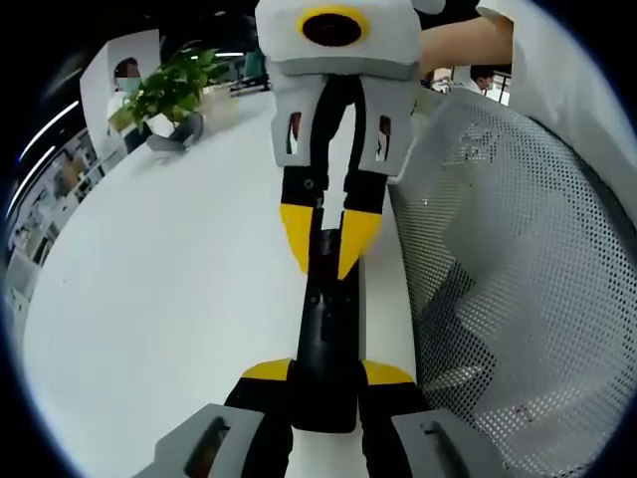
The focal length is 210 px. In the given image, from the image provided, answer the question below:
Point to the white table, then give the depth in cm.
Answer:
(169, 280), 16.6 cm

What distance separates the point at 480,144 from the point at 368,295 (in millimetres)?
169

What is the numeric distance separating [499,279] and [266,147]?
0.396 metres

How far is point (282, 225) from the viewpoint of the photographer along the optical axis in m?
0.208

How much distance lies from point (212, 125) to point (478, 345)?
69.5 centimetres

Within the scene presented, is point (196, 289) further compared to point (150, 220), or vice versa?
point (150, 220)

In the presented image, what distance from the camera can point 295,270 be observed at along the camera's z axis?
0.174 m

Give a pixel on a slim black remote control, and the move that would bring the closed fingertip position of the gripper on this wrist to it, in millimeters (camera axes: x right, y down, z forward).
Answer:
[326, 319], offset (1, -9, 11)

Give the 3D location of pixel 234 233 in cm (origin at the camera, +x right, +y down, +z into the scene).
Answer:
(-9.9, -2.4, 20.3)

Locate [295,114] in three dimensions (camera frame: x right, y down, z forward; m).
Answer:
(-0.020, -0.083, 0.101)

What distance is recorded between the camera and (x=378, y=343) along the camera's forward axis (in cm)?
13.5

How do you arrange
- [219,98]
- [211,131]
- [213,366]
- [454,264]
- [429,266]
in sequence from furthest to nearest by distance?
[211,131] → [219,98] → [429,266] → [454,264] → [213,366]

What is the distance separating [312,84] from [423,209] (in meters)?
0.159

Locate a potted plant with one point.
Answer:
(169,91)

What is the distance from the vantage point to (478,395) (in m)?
0.094

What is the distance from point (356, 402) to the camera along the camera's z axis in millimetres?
104

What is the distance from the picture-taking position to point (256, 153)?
326 millimetres

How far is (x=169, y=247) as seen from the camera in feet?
0.634

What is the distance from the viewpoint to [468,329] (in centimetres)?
12.4
